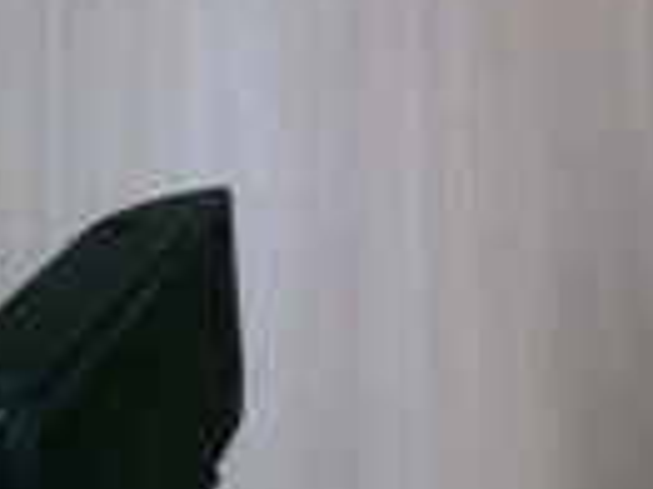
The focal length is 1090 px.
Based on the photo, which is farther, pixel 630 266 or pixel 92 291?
pixel 630 266

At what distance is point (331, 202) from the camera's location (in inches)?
7.32

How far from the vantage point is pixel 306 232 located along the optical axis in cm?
18.6

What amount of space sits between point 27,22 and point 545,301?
108 mm

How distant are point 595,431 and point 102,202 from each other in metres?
0.092

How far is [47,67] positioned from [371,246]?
0.228 feet

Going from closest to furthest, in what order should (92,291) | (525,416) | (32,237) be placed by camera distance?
(92,291) → (525,416) → (32,237)

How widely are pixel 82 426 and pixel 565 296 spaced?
12.1 centimetres

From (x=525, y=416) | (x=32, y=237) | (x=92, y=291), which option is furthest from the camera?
(x=32, y=237)

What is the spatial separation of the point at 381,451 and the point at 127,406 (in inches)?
4.38

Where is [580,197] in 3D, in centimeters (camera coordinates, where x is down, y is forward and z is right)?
(-0.8, 17.5, 4.2)

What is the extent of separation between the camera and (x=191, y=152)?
0.194 meters

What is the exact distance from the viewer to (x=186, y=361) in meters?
0.076

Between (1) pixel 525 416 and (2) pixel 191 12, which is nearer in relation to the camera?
(1) pixel 525 416

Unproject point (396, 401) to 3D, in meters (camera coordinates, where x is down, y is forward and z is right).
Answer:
(0.025, 0.175, 0.012)

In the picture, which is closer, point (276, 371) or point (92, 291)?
point (92, 291)

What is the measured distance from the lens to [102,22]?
8.07 inches

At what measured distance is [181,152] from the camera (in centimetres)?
19.5

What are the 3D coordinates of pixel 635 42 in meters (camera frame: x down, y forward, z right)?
(-0.034, 0.178, 0.053)

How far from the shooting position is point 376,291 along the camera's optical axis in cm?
18.0

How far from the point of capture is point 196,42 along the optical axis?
0.199 meters

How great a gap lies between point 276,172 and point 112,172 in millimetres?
29

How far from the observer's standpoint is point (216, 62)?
0.647ft
